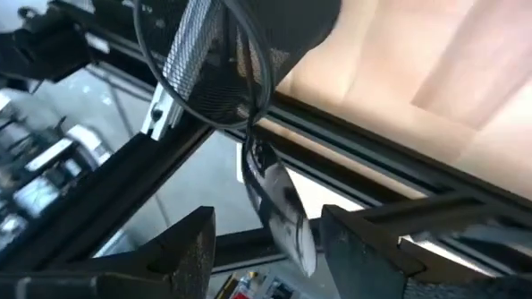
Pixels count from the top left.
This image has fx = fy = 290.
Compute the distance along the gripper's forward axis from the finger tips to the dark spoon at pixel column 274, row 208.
0.014 m along the approach axis.
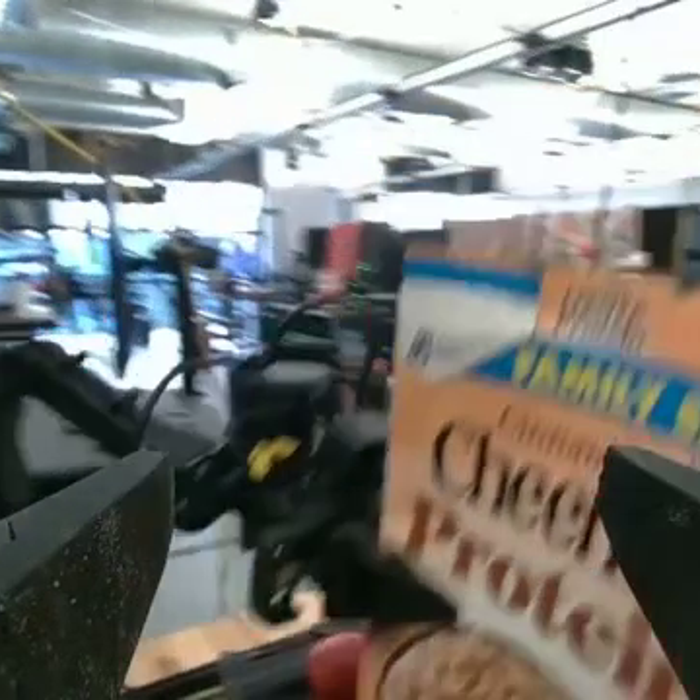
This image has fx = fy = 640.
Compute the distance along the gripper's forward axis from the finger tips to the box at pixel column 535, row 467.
0.151 m along the approach axis.
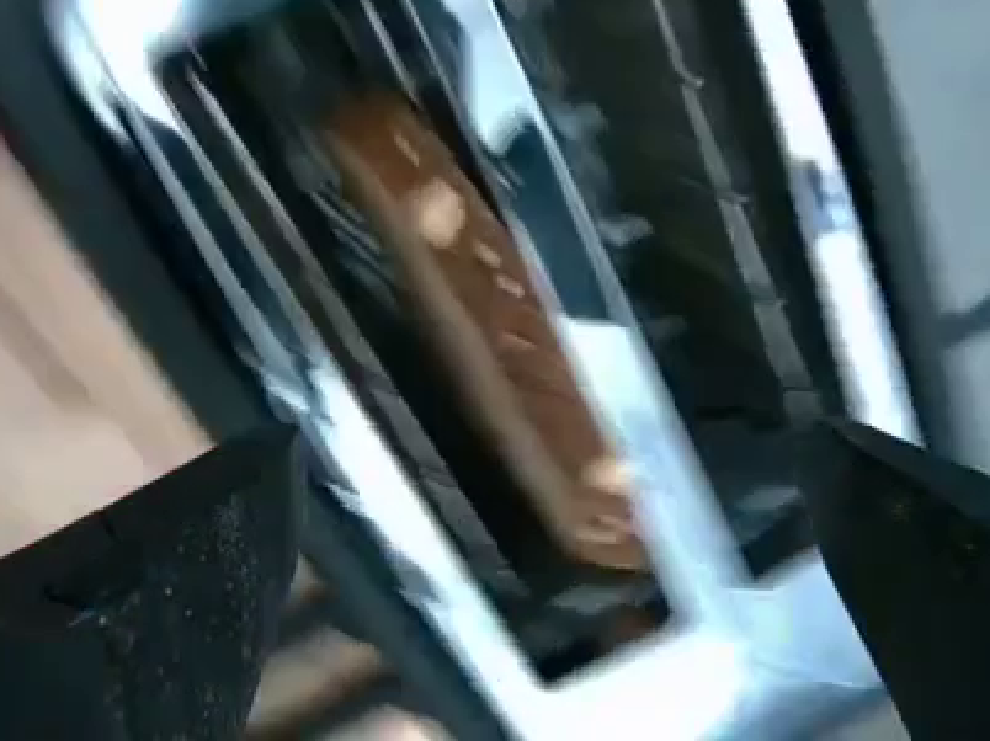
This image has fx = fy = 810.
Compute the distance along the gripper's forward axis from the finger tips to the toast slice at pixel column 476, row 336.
0.031 m along the approach axis.
